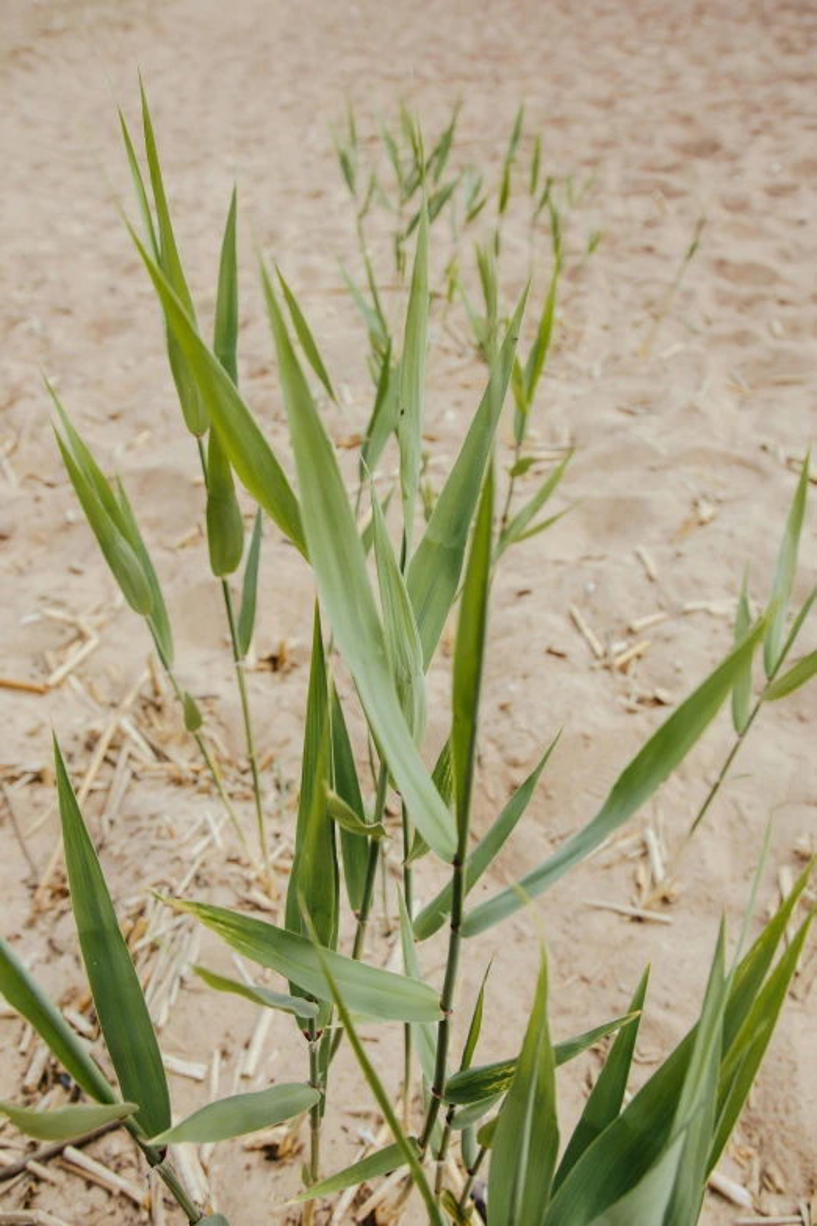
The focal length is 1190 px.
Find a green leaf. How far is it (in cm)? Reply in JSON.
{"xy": [352, 594], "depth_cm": 40.7}
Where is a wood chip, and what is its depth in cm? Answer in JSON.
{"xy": [629, 910], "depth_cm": 76.9}
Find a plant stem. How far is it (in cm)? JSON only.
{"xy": [243, 692], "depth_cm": 73.1}
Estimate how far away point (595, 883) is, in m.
0.80
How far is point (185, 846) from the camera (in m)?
0.81
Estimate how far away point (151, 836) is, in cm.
81.9
